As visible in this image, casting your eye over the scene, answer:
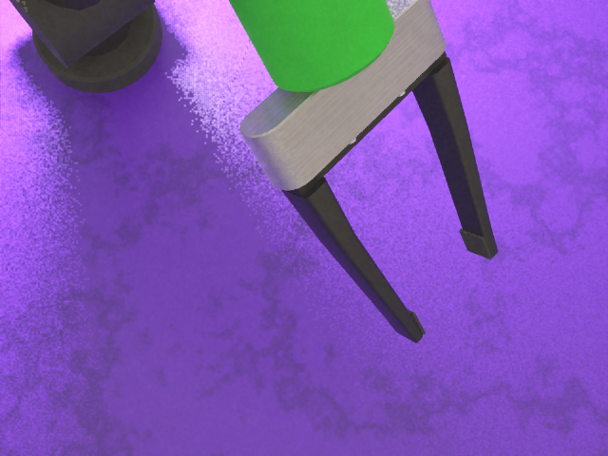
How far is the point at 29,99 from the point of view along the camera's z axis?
2.706 feet

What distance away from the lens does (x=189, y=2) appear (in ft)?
2.810

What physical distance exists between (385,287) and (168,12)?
59.3cm

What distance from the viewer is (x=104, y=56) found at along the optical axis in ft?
2.625

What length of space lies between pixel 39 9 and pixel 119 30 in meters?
0.106

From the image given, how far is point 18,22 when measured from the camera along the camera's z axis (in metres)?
0.849

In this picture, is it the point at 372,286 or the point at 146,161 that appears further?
the point at 146,161

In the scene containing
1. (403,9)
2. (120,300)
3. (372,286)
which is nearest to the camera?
(403,9)

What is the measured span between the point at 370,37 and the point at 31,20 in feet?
1.707

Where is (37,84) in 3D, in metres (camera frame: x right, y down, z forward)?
(-0.301, -0.162, 0.829)

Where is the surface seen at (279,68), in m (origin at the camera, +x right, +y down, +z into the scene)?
(-0.010, -0.065, 0.300)

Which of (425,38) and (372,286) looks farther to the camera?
(372,286)

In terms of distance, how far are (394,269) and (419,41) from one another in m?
0.466

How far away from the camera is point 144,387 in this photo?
0.745 metres

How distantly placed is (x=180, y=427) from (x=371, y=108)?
1.658 feet

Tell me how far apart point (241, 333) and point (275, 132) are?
0.487 meters

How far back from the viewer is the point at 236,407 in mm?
741

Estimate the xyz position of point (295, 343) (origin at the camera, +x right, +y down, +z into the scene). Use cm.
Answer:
(-0.8, 11.9, 75.7)

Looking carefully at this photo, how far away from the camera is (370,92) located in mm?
322

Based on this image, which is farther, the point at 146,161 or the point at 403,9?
the point at 146,161

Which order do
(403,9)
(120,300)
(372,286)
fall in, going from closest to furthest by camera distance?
(403,9) < (372,286) < (120,300)

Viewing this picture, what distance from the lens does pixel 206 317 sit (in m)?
0.763

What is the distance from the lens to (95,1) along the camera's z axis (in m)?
0.708
